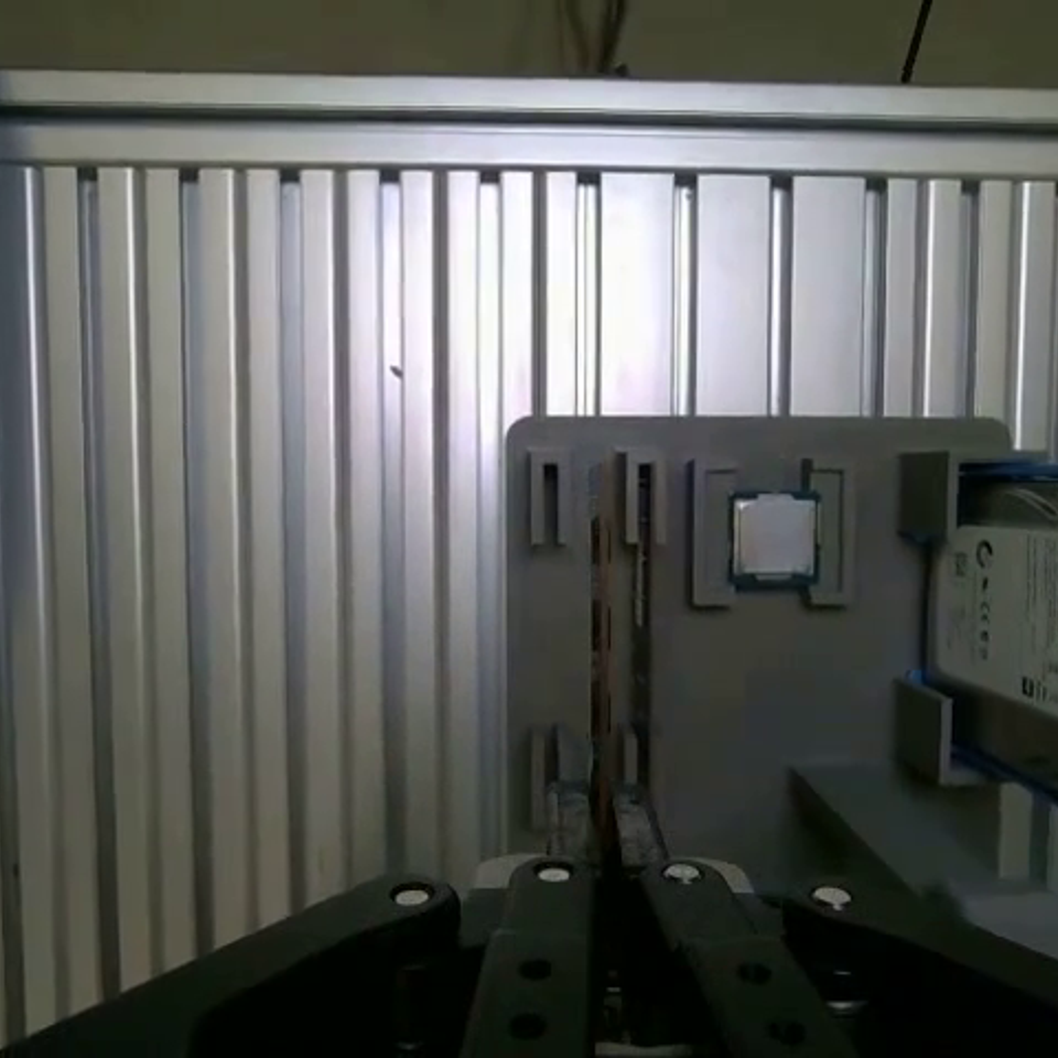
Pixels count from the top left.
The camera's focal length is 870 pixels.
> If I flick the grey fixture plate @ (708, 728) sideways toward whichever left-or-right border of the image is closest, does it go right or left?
right
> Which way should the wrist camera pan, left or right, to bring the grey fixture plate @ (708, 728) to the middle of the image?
right
